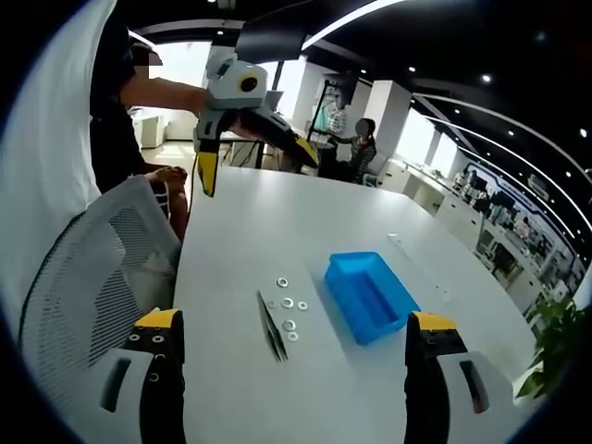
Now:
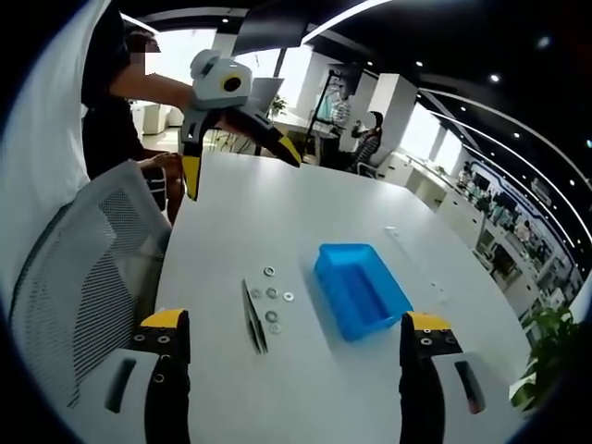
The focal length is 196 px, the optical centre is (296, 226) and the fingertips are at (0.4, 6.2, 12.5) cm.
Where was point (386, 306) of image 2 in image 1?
[394, 310]
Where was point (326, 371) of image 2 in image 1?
[343, 375]
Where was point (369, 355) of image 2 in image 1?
[380, 358]
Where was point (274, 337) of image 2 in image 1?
[292, 345]
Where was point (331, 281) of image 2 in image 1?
[342, 289]
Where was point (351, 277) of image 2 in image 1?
[360, 285]
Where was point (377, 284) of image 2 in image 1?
[385, 289]
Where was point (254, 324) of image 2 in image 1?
[273, 334]
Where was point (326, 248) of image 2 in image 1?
[335, 257]
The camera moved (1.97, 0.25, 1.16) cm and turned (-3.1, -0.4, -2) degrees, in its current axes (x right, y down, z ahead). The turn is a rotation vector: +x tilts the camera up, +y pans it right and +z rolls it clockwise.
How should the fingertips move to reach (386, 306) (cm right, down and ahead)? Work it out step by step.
Same point in image 1: (394, 310)
Lens distortion: too large to triangulate
Estimated depth: about 31.1 cm
Right of the camera: about 16.4 cm
Down from the camera: about 14.7 cm
From the fingertips = (right, down, depth) - fingertips = (16.4, 14.7, 31.1) - (0.4, 6.2, 12.5) = (16.0, 8.5, 18.6) cm
Between the fingers? no
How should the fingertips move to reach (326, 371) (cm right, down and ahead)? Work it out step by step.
Same point in image 1: (343, 375)
Lens distortion: too large to triangulate
Estimated depth: about 20.5 cm
Right of the camera: about 4.0 cm
Down from the camera: about 19.1 cm
From the fingertips = (right, down, depth) - fingertips = (4.0, 19.1, 20.5) - (0.4, 6.2, 12.5) = (3.6, 12.9, 8.0) cm
Between the fingers? no
